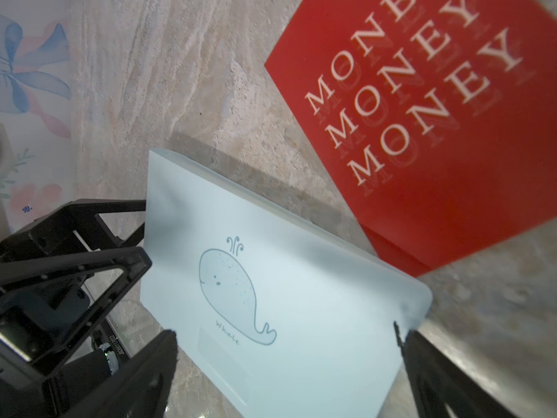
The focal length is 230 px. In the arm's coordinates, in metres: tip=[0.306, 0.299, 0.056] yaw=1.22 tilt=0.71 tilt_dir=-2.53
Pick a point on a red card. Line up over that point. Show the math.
Red card: pixel (470, 125)
Where the gripper would land: (330, 311)
Offset right in the image: about 0.054 m
Offset up in the image: about 0.082 m
Image right, in the arm's axes = (cos(yaw), sin(yaw)) = (cos(1.22), sin(1.22)) = (0.344, 0.939)
Image up, in the arm's axes = (-sin(yaw), cos(yaw)) = (-0.939, 0.344)
Move = offset right * image right + offset up * image up = 0.054 * (0.344, 0.939) + 0.082 * (-0.939, 0.344) = (-0.058, 0.079) m
Target = tip + move = (0.306, 0.299) + (-0.058, 0.079) = (0.248, 0.378) m
Distance to move = sqrt((-0.058)^2 + 0.079^2) = 0.098 m
Lined up to begin with (within 0.02 m)? 0.098 >= 0.02, so no
